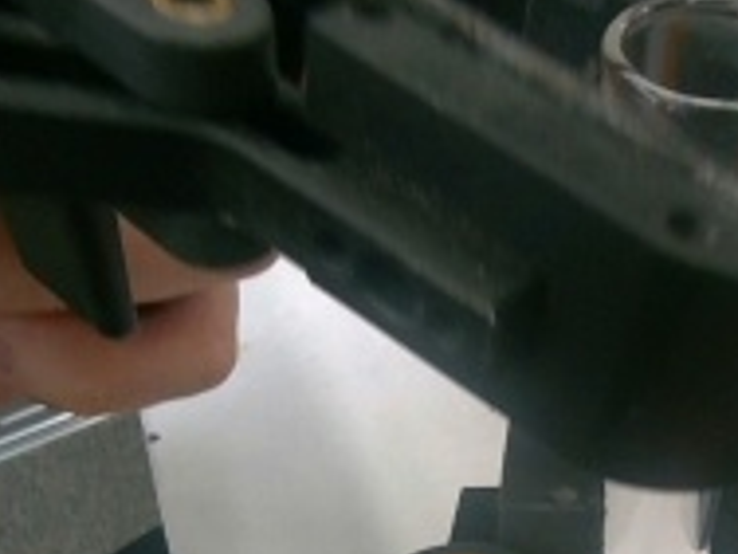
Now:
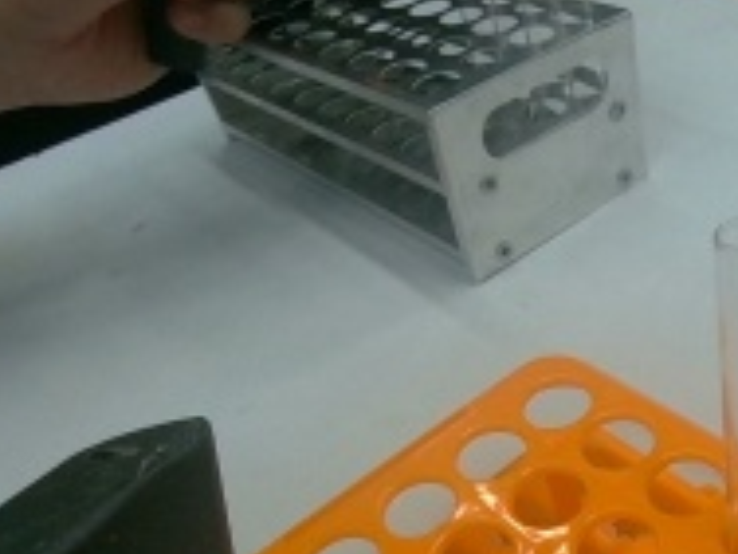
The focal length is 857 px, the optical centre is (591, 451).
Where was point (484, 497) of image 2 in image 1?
out of view
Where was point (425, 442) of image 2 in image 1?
out of view
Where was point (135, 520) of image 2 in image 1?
on the gripper
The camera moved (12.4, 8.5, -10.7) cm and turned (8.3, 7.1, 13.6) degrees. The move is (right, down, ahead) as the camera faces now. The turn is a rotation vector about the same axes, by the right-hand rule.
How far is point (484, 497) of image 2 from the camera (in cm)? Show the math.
Same point in image 1: out of view, so can't triangulate
Depth ≈ 20.1 cm
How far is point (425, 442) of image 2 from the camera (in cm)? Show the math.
Same point in image 1: out of view, so can't triangulate
Depth ≈ 21.8 cm
